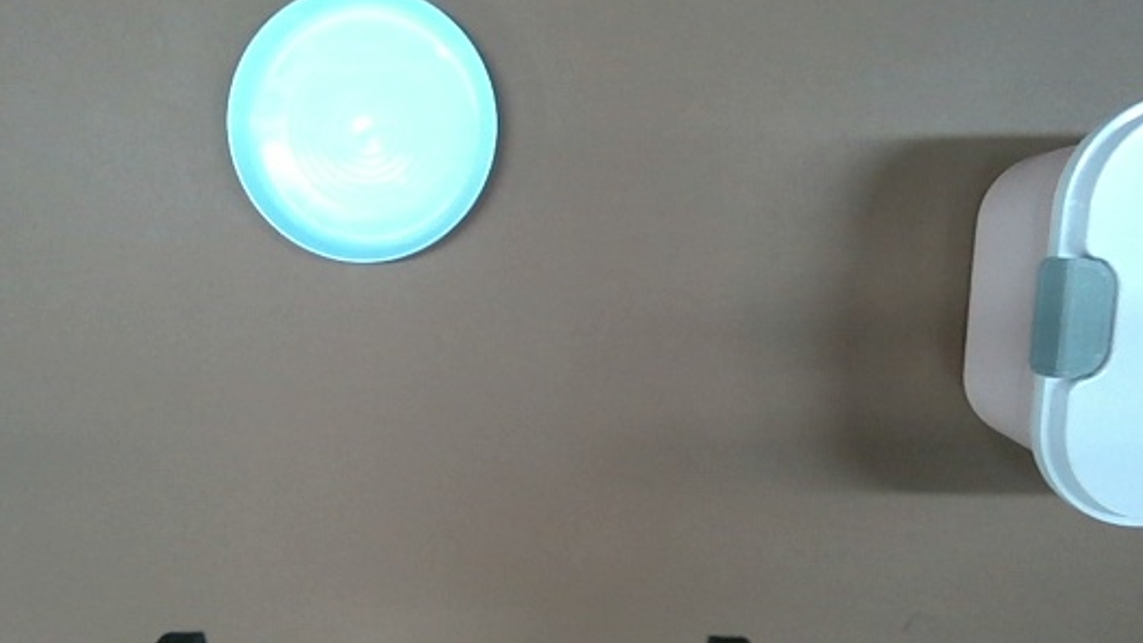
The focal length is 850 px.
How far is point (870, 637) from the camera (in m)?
0.643
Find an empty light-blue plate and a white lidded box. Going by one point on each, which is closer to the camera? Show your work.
Empty light-blue plate: at (366, 122), depth ~ 58.2 cm
White lidded box: at (1100, 335), depth ~ 44.7 cm
Depths: 44.7 < 58.2
Closer to the camera: white lidded box
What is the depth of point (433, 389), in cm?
61.9
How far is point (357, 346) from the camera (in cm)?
61.5
